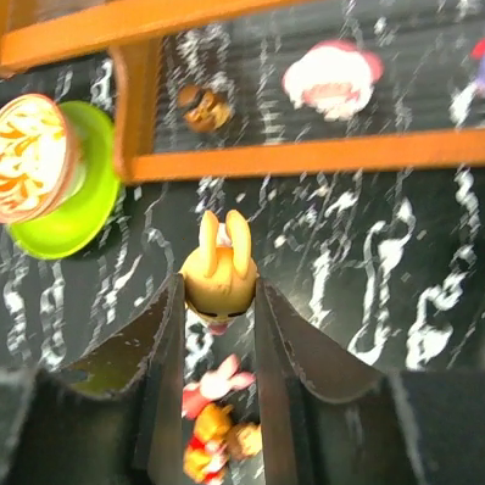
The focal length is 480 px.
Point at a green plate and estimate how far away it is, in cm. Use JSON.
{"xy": [55, 235], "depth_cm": 45.4}
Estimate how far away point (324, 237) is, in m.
0.341
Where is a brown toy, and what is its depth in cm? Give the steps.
Position in the image: (206, 111)
Edge pixels: (182, 88), (220, 126)
Size in the image = √((220 - 182)² + (126 - 88)²) = 54 px
True size ≈ 3.8 cm
Depth = focal length · true size / size in the image = 480 · 3.8 / 54 = 33.8 cm
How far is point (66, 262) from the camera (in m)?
0.454
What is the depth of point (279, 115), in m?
0.370
